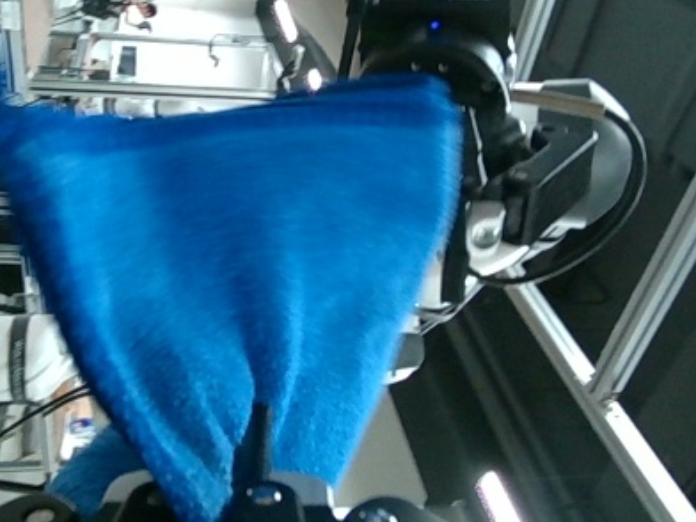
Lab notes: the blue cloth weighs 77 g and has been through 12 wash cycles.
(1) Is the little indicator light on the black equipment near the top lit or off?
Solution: Lit
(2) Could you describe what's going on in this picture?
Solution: A blue, fuzzy cloth is held up close to the camera, with dark gripper parts along the bottom edge and black and white robotic equipment beside it. Behind it are metal frame bars, dark panels, bright lights and a cluttered workspace. A person is partly visible in the top left, and the view appears tilted.
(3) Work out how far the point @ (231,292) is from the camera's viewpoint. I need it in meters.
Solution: 0.151
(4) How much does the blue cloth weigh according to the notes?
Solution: The blue cloth weighs 77 g.
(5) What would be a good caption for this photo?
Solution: A robot gripper holds up a fuzzy blue cloth in a workspace framed with metal bars.
